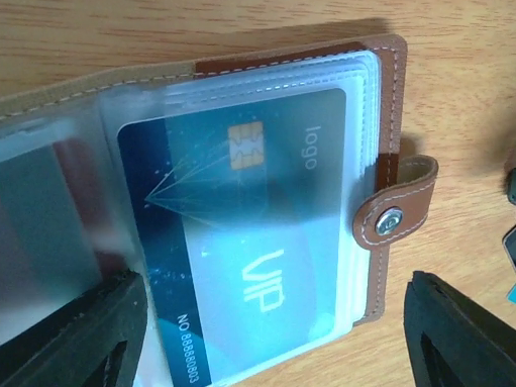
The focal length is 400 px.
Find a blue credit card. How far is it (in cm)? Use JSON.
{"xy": [233, 186], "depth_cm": 9.4}
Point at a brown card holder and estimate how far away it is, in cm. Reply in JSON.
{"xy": [395, 211], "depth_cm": 11.3}
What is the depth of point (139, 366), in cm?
10.4
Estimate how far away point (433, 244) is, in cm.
15.6
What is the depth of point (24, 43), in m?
0.078
